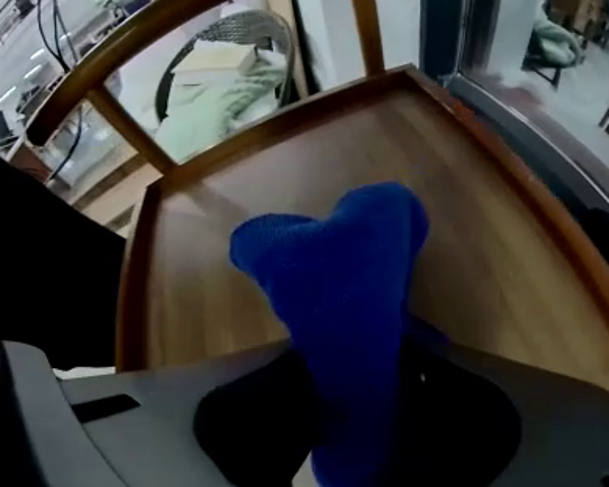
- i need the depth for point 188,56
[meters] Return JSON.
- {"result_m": 0.621}
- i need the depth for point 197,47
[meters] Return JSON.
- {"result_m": 0.650}
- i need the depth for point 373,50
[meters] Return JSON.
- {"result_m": 0.159}
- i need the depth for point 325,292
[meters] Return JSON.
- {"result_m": 0.090}
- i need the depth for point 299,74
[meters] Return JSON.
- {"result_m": 0.807}
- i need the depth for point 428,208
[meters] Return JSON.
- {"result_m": 0.123}
